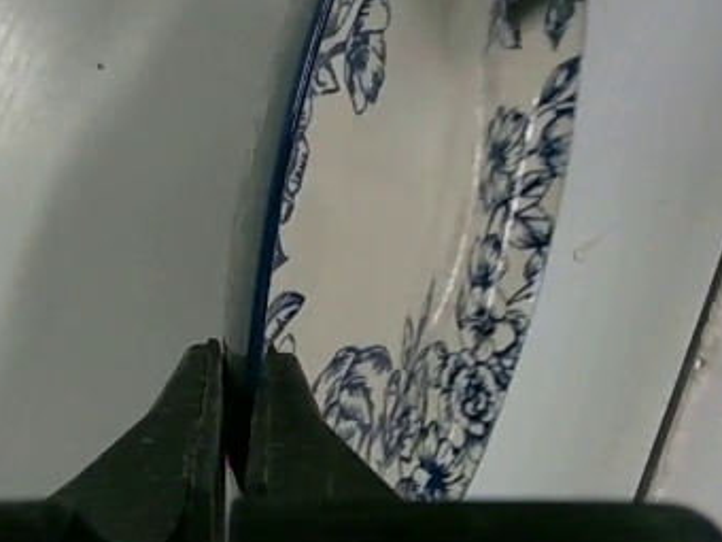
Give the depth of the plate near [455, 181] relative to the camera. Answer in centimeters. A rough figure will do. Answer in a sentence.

Relative to the camera, the plate near [455, 181] sits at a depth of 24 centimeters.

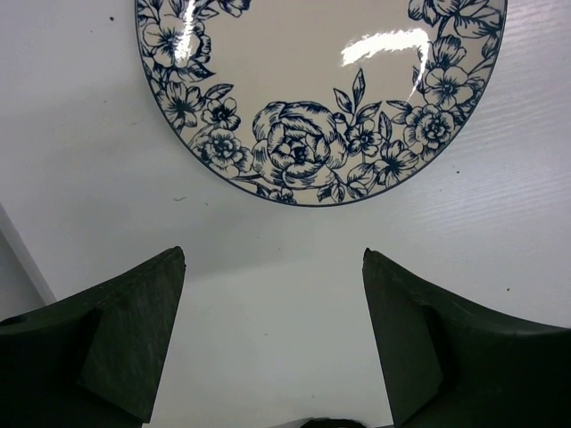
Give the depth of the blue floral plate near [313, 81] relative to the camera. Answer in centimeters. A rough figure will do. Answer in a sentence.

Relative to the camera, the blue floral plate near [313, 81] sits at a depth of 23 centimeters.

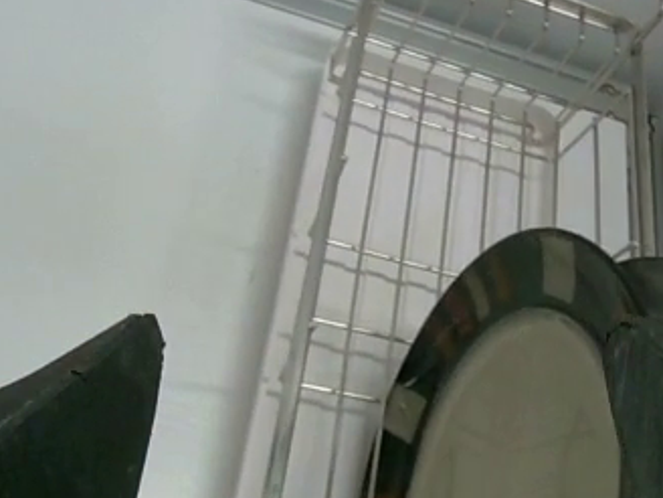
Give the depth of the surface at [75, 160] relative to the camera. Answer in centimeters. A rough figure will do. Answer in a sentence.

Relative to the camera, the surface at [75, 160] sits at a depth of 50 centimeters.

